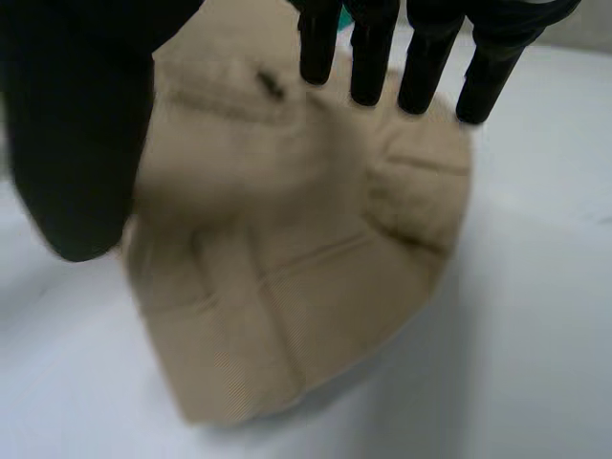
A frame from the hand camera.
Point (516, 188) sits 273mm from the camera.
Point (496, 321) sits 203mm from the camera.
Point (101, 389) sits 209mm from the camera.
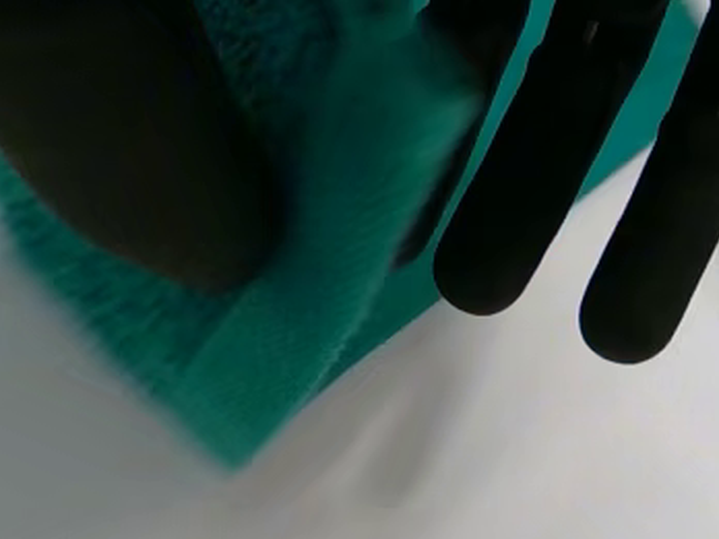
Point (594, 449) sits 240mm from the camera.
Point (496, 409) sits 229mm from the camera.
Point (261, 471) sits 190mm from the camera.
